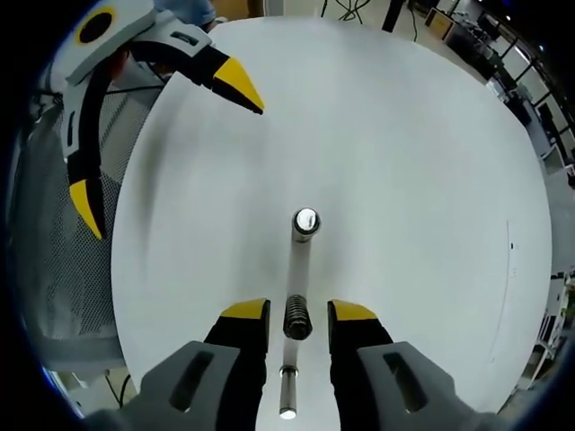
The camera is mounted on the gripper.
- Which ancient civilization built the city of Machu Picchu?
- Machu Picchu was built by the Inca civilization.
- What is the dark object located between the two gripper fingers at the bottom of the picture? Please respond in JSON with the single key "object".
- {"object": "coil spring"}
- Depth comparison between the upright dark coil spring at (298, 318) and the spot at (446, 302): which is farther? Answer in a sentence.
- It's the spot at (446, 302).
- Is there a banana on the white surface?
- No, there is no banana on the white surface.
- does the spot at (314, 264) sit further than 70 millimeters away from the lens
Answer yes or no.
- yes
- Which is at less depth: the spot at (239, 90) or the spot at (269, 60)? Answer in a sentence.
- The nearer one is the spot at (239, 90).
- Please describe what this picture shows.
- The picture shows a white table with a dark coiled spring and shiny metal cylindrical pieces on it, with yellow-tipped gripper fingers at the bottom and another similar gripper at the upper left.
